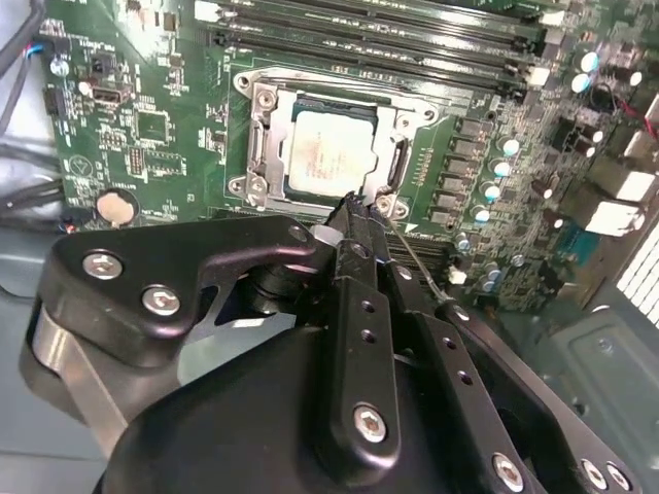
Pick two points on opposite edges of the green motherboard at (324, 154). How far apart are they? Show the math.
Real size ≈ 30.5 cm
Edge pixels: (60, 154), (649, 154)
Apparent size = 649 - 60 = 589 px
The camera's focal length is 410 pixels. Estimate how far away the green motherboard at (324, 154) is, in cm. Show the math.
Distance from the camera = focal length * real size / apparent size = 410 * 30.5 / 589 = 21.2 cm
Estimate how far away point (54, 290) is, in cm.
6.6
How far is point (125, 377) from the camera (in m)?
0.065
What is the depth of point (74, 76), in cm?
19.6
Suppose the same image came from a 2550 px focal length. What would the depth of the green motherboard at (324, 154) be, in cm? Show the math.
Distance from the camera = focal length * real size / apparent size = 2550 * 30.5 / 589 = 132.0 cm
